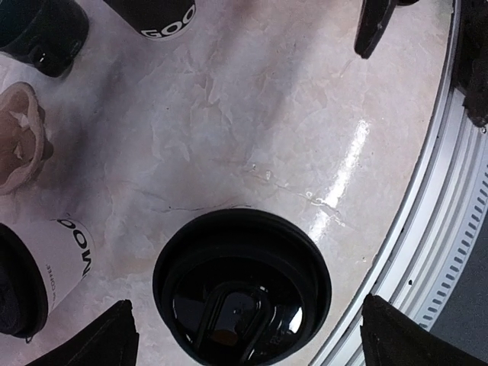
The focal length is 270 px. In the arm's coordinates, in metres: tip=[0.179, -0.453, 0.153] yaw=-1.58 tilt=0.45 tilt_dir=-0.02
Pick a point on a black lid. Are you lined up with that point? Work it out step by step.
Black lid: pixel (242, 285)
Where the gripper would land: (247, 300)
Error right in the picture ~ -0.002 m
Error up in the picture ~ 0.008 m
Picture right, in the arm's axes = (cos(yaw), sin(yaw)) = (cos(-1.58), sin(-1.58)) = (-0.009, -1.000)
Picture up, in the arm's axes = (-sin(yaw), cos(yaw)) = (1.000, -0.009)
Move = error right * picture right + error up * picture up = -0.002 * (-0.009, -1.000) + 0.008 * (1.000, -0.009) = (0.008, 0.002) m
New position = tip + move = (0.179, -0.453) + (0.008, 0.002) = (0.187, -0.451) m
Length of the move = sqrt(0.008**2 + 0.002**2) = 0.008 m
Lined up (within 0.02 m)? 0.008 < 0.02, so yes
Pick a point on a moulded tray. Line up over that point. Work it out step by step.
Moulded tray: pixel (20, 144)
Where the gripper would land: (247, 300)
Error right in the picture ~ -0.255 m
Error up in the picture ~ 0.101 m
Picture right, in the arm's axes = (cos(yaw), sin(yaw)) = (cos(-1.58), sin(-1.58)) = (-0.009, -1.000)
Picture up, in the arm's axes = (-sin(yaw), cos(yaw)) = (1.000, -0.009)
Move = error right * picture right + error up * picture up = -0.255 * (-0.009, -1.000) + 0.101 * (1.000, -0.009) = (0.103, 0.254) m
New position = tip + move = (0.179, -0.453) + (0.103, 0.254) = (0.282, -0.199) m
Length of the move = sqrt(0.103**2 + 0.254**2) = 0.274 m
Already lined up (within 0.02 m)? 0.274 >= 0.02, so no
